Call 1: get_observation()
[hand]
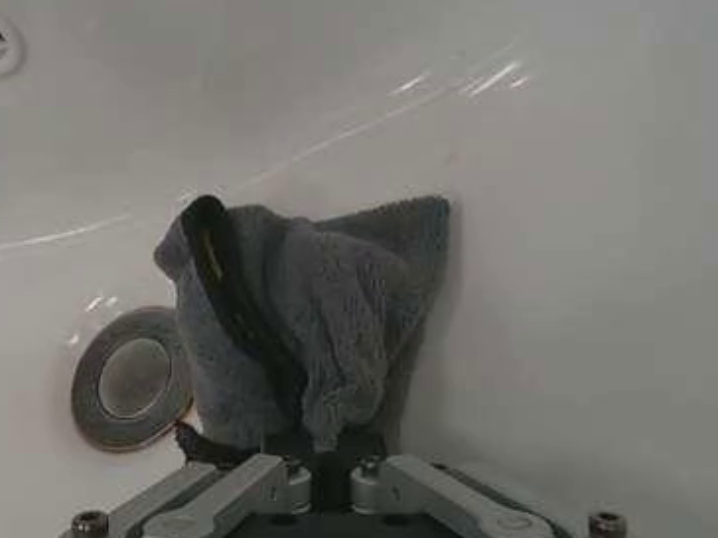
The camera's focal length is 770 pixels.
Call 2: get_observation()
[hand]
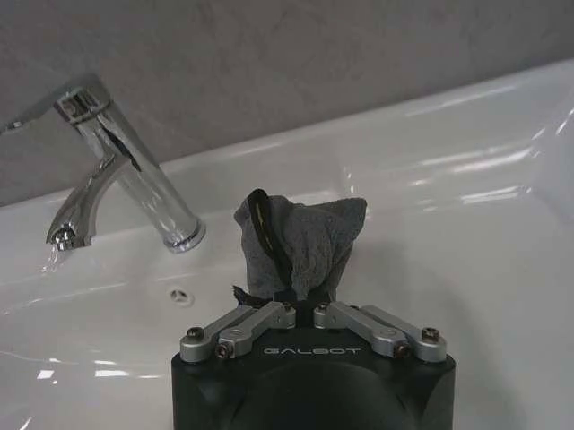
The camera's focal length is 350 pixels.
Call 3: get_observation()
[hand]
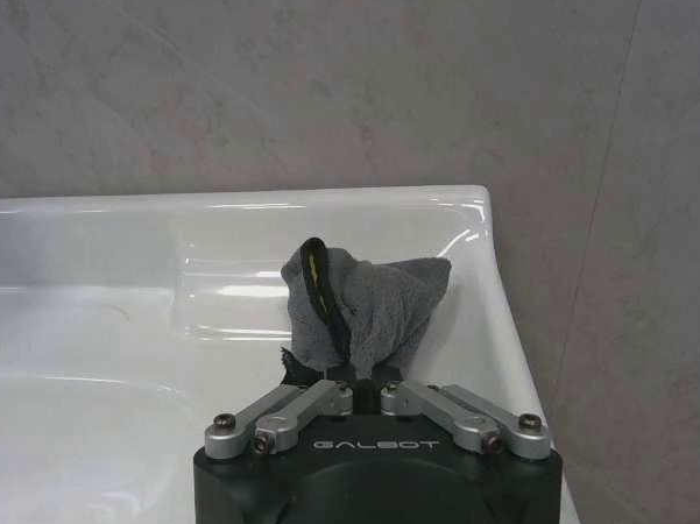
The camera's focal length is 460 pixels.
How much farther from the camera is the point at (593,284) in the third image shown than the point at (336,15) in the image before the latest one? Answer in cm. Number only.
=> 5.6
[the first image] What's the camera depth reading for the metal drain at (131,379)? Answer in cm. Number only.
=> 28.8
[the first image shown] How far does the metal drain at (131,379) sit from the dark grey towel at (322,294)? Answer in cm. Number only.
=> 11.6
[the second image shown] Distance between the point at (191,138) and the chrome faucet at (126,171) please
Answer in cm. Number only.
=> 9.4
